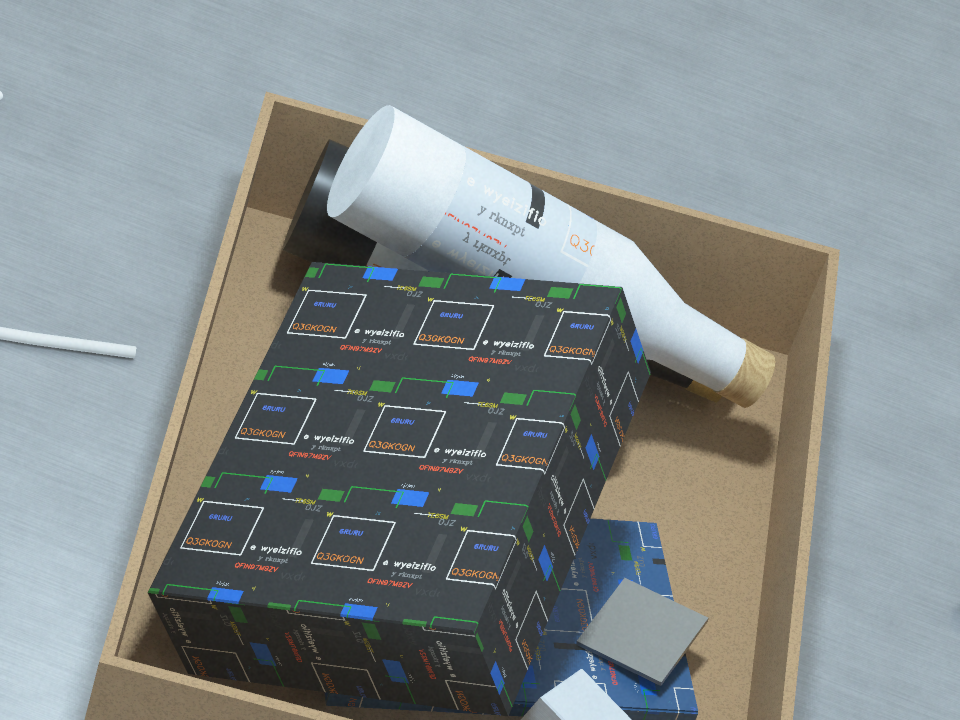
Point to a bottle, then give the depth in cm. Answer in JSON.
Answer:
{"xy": [523, 239], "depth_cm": 178.6}

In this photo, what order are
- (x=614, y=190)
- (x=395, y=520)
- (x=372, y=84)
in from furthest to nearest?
(x=372, y=84)
(x=614, y=190)
(x=395, y=520)

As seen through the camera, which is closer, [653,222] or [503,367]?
[503,367]

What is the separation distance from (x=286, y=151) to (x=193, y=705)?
39.6cm

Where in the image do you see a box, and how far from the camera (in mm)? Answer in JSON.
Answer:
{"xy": [404, 486], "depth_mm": 1662}

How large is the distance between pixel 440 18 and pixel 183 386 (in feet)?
1.422

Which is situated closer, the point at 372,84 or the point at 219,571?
the point at 219,571

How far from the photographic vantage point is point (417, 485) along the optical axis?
65.37 inches

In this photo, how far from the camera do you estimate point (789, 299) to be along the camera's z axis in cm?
193.0

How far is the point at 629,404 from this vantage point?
1.733 meters

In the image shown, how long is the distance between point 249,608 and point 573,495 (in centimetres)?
15.5

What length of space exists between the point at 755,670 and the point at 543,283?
213 millimetres

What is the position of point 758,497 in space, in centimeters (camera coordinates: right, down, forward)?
(13.8, 6.8, 187.2)

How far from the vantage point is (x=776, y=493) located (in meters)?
1.863

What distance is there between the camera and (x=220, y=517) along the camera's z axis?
1678mm

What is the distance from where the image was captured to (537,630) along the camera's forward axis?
5.435ft

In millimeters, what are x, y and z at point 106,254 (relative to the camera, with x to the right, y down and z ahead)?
(-187, -53, 1892)

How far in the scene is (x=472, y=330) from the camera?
5.635 feet

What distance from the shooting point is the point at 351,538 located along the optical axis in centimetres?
164.9
